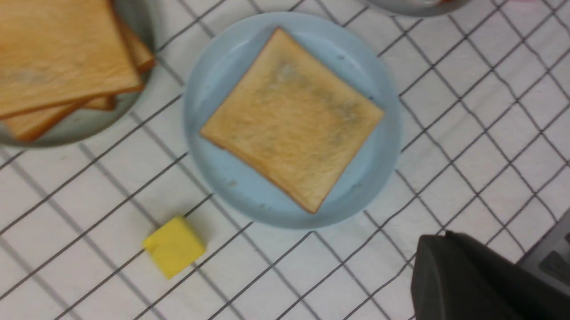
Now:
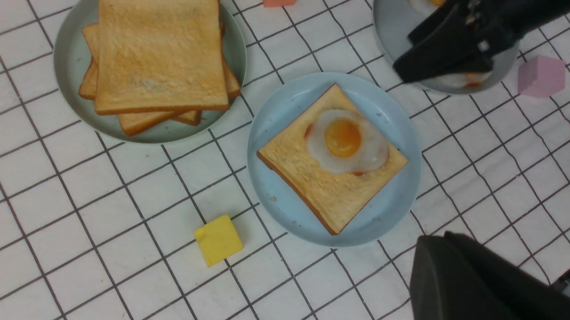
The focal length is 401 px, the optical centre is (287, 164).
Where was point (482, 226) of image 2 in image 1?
[477, 171]
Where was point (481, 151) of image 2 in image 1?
[468, 83]
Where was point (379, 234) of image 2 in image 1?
[364, 204]
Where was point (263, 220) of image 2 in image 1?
[225, 209]
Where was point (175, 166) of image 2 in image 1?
[102, 165]
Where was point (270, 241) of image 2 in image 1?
[239, 231]
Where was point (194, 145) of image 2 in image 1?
[117, 135]
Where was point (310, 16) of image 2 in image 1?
out of view
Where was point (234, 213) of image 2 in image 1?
[189, 207]
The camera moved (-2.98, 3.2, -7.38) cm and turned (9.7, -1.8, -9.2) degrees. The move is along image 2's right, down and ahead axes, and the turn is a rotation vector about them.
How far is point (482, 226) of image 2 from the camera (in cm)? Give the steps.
Same point in image 1: (477, 171)
Lens distortion: small
With the camera's turn undone = (477, 171) rotated by (-9.7, 1.8, 9.2) degrees = (488, 273)
Parallax in y = 273 − 226 = 47 px
Pixels from centre = 273 − 164 = 109 px
Depth = (focal length × move down − pixels from centre × move ahead) ÷ parallax = (401 × 3.2 − 109 × (-7.38)) ÷ 47 = (1283.2 − (-804.42)) ÷ 47 = 2087.62 ÷ 47 = 44.4 cm
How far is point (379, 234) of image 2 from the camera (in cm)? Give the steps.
Same point in image 1: (364, 204)
Lens distortion: small
With the camera's turn undone = (364, 204) rotated by (-9.7, 1.8, 9.2) degrees = (367, 288)
Parallax in y = 288 − 234 = 54 px
Pixels from centre = 288 − 164 = 124 px
Depth = (focal length × move down − pixels from centre × move ahead) ÷ parallax = (401 × 3.2 − 124 × (-7.38)) ÷ 54 = (1283.2 − (-915.12)) ÷ 54 = 2198.32 ÷ 54 = 40.7 cm
